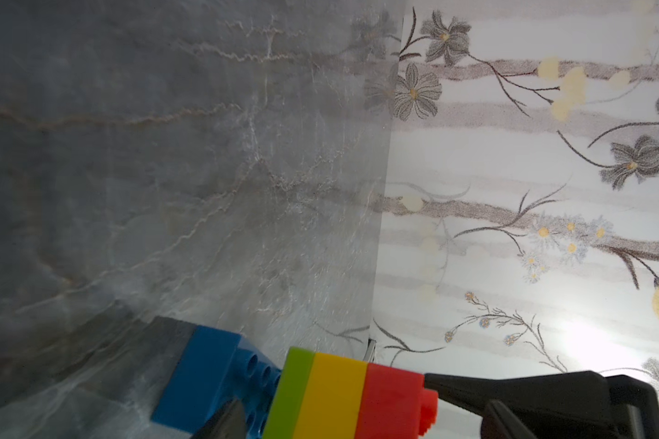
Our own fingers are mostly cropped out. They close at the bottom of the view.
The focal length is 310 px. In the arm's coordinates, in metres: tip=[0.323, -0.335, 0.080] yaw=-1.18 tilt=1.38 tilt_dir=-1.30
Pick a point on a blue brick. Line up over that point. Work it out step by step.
Blue brick: at (200, 381)
Where the gripper would land: (359, 417)
Gap right in the image ≈ 0.002 m
Gap up in the image ≈ -0.002 m
Image right, in the arm's axes = (cos(yaw), sin(yaw)) = (cos(-1.18), sin(-1.18)) = (0.381, -0.925)
Image up, in the arm's axes = (-sin(yaw), cos(yaw)) = (0.925, 0.381)
Move = gap right × image right + gap up × image up = 0.002 × (0.381, -0.925) + (-0.002) × (0.925, 0.381) = (-0.001, -0.003) m
Goal = tip + move = (0.323, -0.335) + (-0.001, -0.003) = (0.322, -0.338) m
Length of the move = √((-0.001)² + (-0.003)²) = 0.003 m
Lined up before the move (within 0.02 m)? 0.003 < 0.02, so yes
